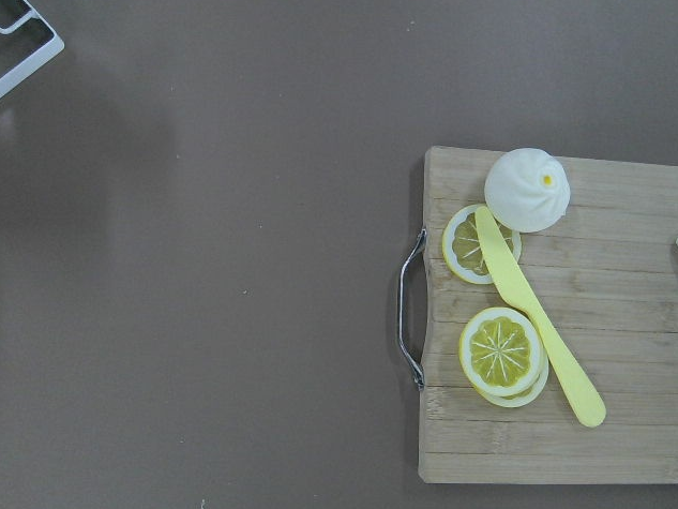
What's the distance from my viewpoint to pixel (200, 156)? 36.0 cm
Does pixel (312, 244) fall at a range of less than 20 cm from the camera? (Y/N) N
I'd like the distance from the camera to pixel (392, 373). 35.4 cm
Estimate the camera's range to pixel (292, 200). 36.3 cm
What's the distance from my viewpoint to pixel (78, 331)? 33.4 cm
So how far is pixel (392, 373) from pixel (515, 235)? 13.4 cm
